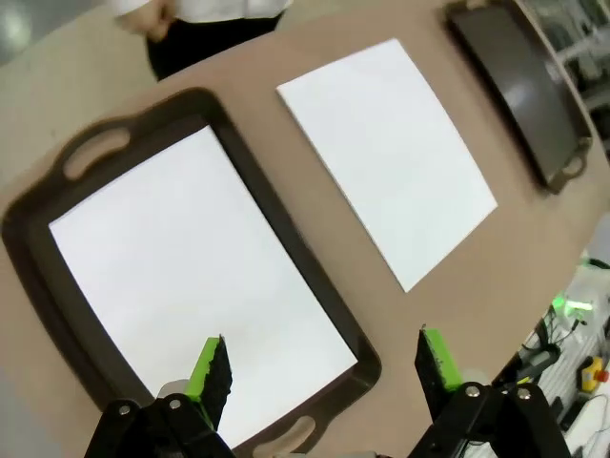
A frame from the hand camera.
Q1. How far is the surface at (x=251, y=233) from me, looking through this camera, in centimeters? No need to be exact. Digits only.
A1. 37

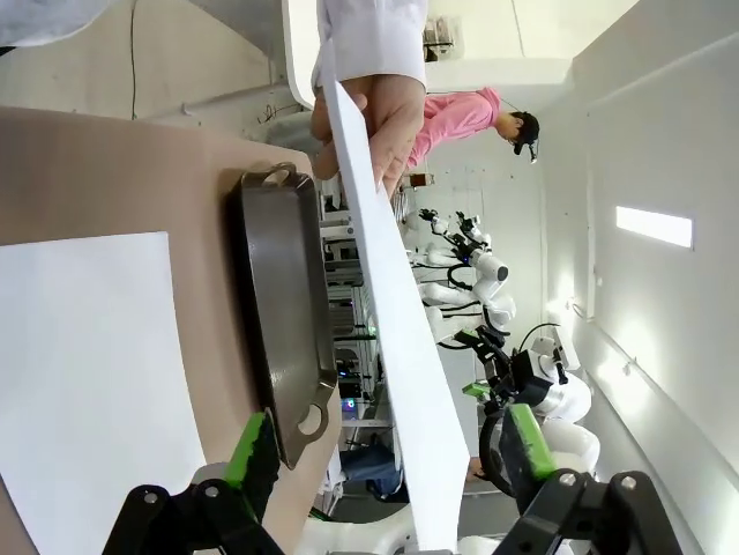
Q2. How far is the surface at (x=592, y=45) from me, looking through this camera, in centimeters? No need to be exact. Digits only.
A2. 256

